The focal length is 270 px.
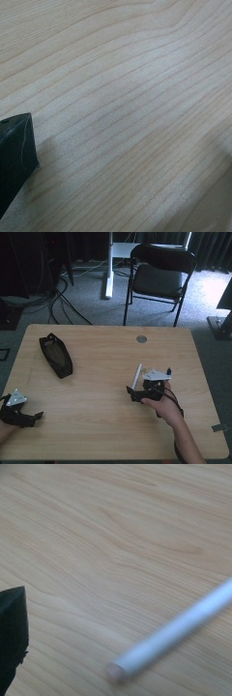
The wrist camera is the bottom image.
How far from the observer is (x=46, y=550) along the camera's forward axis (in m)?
0.216

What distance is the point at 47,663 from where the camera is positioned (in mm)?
157

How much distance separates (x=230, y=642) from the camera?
0.162 metres

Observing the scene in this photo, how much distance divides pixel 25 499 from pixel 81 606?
13.9 cm

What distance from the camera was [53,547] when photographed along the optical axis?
21.7cm

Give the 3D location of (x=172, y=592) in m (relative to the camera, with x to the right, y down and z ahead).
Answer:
(0.039, 0.009, 0.186)

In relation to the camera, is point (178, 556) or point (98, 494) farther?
point (98, 494)

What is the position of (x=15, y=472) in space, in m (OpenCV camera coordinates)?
(-0.109, -0.117, 0.292)

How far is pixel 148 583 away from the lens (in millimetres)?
192

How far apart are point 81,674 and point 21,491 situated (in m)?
0.198

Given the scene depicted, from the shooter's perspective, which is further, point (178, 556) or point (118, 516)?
point (118, 516)

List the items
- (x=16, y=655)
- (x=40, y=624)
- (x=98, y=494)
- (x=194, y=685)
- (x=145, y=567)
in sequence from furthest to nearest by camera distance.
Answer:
(x=98, y=494) → (x=145, y=567) → (x=40, y=624) → (x=194, y=685) → (x=16, y=655)

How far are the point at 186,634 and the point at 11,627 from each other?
0.115 metres

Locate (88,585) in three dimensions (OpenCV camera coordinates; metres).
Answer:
(-0.020, 0.004, 0.193)

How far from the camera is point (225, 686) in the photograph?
0.146 m

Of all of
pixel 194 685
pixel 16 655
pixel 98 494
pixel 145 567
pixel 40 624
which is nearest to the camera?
pixel 16 655

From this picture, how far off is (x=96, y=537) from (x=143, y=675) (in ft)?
0.390

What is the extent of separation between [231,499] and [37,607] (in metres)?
0.195

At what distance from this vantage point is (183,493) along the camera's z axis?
0.847ft

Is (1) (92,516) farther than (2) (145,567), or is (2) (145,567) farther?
(1) (92,516)

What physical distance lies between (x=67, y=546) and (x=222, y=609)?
0.125m

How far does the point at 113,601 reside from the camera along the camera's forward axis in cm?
18.3

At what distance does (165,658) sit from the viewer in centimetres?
15.7
